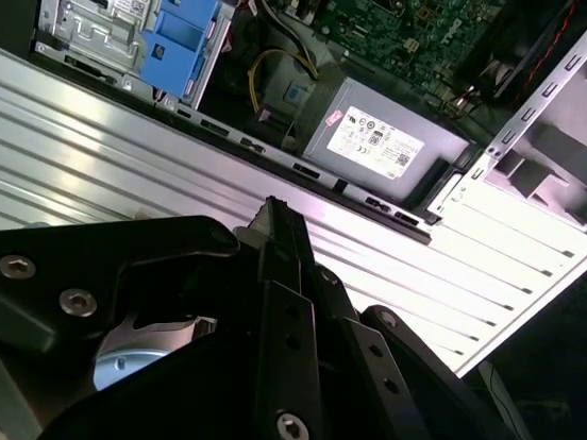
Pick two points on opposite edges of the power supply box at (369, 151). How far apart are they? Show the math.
Actual span: about 8.0 cm
Edges: (352, 182), (398, 103)
Span in pixels = sqrt((398 - 352)^2 + (182 - 103)^2) = 91 px
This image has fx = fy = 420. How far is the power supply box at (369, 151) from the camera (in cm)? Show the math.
Distance from the camera = focal length * actual span / span in pixels = 420 * 8.0 / 91 = 36.9 cm
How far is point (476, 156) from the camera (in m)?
0.377
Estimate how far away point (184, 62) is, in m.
0.342
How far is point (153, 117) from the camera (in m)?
0.369
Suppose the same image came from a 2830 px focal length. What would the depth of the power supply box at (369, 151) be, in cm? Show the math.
Distance from the camera = focal length * actual span / span in pixels = 2830 * 8.0 / 91 = 248.8 cm
